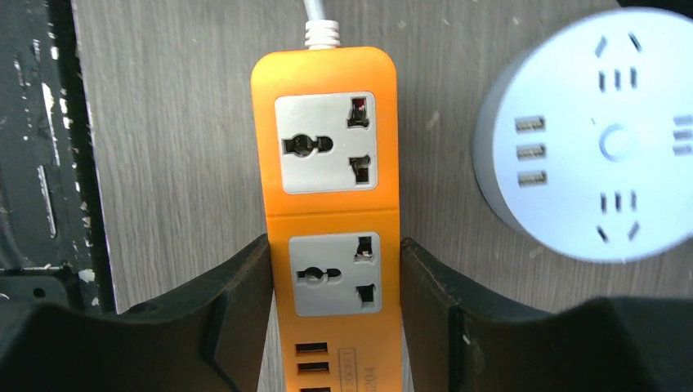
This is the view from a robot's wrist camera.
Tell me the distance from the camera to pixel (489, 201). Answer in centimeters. The distance from the camera to pixel (489, 201) comes out to 18.1cm.
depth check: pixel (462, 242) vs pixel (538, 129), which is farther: In terms of distance to the camera, between pixel (462, 242) and pixel (538, 129) the larger belongs to pixel (462, 242).
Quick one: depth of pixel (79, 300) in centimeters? Measured from the camera, pixel (79, 300) is 19.7cm away.
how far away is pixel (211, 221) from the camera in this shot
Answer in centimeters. From the lens, pixel (211, 221) is about 19.1cm away.
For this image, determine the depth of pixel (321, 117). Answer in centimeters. From the viewpoint of this photo, pixel (321, 117) is 11.9cm away.
